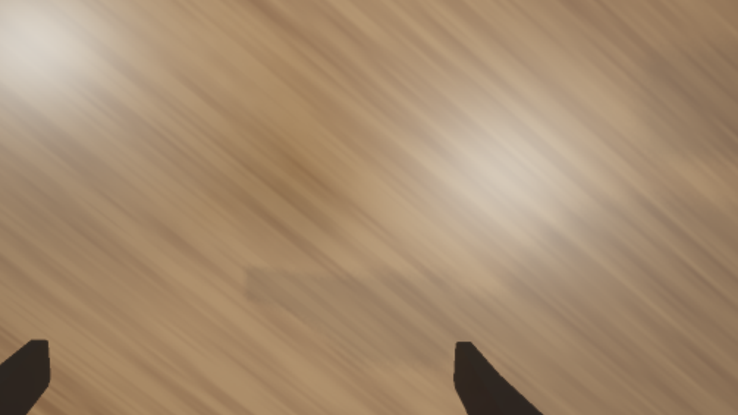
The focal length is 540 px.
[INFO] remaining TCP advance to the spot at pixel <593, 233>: 6 centimeters
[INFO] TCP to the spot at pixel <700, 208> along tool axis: 6 centimeters
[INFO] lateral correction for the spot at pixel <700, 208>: right
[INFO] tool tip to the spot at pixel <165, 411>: 10 centimeters
